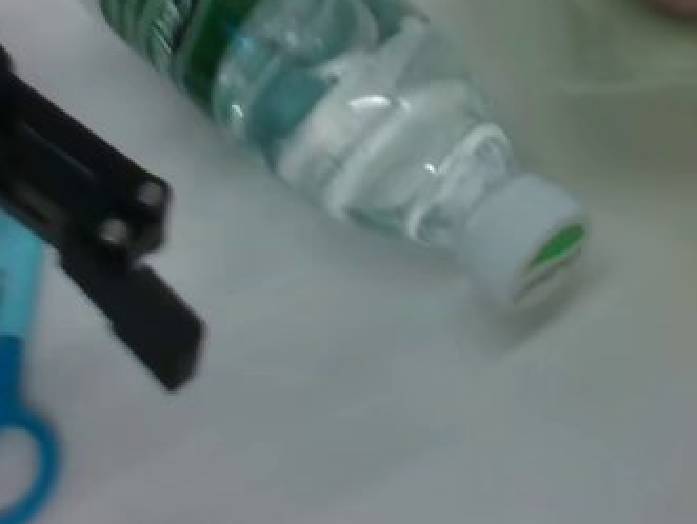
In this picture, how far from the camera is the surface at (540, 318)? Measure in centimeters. 33.2
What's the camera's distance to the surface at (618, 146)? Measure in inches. 13.9
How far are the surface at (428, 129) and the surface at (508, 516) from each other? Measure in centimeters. 9.6
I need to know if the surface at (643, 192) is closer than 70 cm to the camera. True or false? True
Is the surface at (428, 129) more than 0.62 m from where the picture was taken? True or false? False
